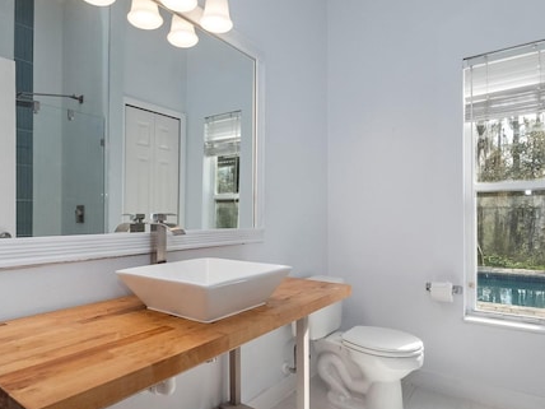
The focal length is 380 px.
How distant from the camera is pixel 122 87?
137cm

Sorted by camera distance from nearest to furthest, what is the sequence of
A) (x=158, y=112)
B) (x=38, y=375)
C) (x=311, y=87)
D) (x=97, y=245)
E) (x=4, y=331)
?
(x=38, y=375) → (x=4, y=331) → (x=97, y=245) → (x=158, y=112) → (x=311, y=87)

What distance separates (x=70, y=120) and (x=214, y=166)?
2.30 ft

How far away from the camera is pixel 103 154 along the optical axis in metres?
1.28

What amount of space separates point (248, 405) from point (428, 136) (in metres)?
1.86

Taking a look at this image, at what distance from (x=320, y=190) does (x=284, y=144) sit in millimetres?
534

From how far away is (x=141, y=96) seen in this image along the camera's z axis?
1.45 metres

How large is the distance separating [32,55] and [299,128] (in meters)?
1.58

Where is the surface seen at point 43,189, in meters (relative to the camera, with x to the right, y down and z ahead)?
(-0.68, -0.05, 1.10)

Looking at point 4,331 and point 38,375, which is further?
point 4,331

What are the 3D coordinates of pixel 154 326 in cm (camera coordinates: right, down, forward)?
(-31, 32, 98)

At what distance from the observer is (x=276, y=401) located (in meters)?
2.15

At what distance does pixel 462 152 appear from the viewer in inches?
89.3

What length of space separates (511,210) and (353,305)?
3.67 feet

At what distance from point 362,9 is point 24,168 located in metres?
2.39

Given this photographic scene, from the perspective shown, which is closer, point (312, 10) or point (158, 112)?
point (158, 112)

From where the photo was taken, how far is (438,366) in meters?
2.34

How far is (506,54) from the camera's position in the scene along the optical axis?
7.14 feet

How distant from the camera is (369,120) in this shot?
2563 mm

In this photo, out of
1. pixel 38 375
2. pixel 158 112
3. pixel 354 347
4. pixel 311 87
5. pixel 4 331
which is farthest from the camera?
pixel 311 87

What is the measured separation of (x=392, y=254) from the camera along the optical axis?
2.48 metres

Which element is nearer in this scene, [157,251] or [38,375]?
[38,375]

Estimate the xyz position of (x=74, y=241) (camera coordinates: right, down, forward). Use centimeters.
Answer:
(-63, 12, 117)
